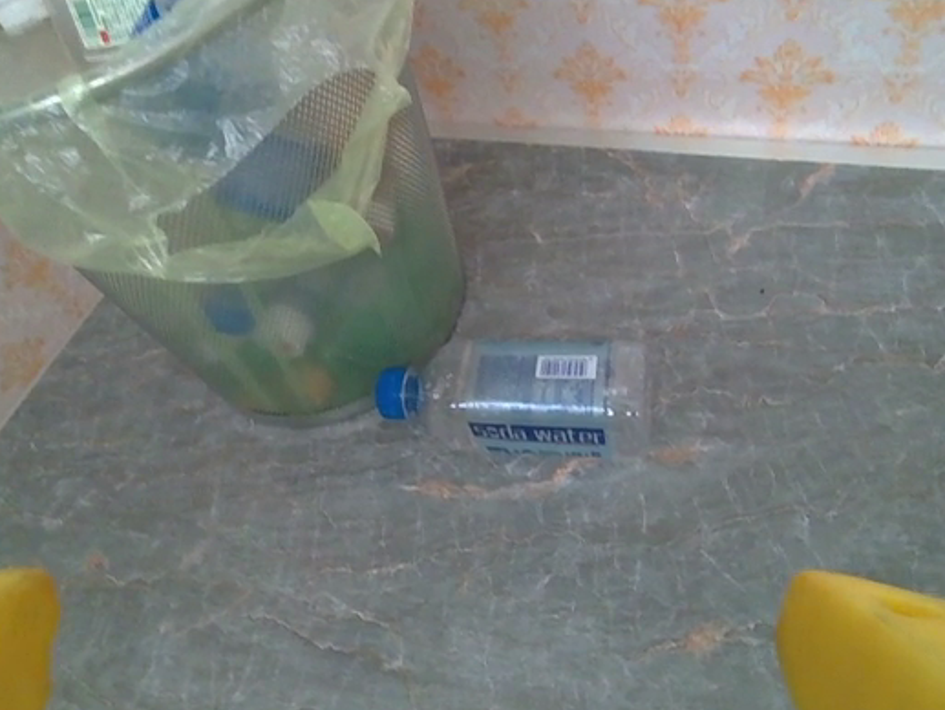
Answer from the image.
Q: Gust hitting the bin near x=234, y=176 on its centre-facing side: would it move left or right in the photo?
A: Left.
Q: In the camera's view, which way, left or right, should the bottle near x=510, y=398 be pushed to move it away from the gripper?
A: Right.
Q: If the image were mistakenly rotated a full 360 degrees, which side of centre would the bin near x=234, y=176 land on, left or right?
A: Left.
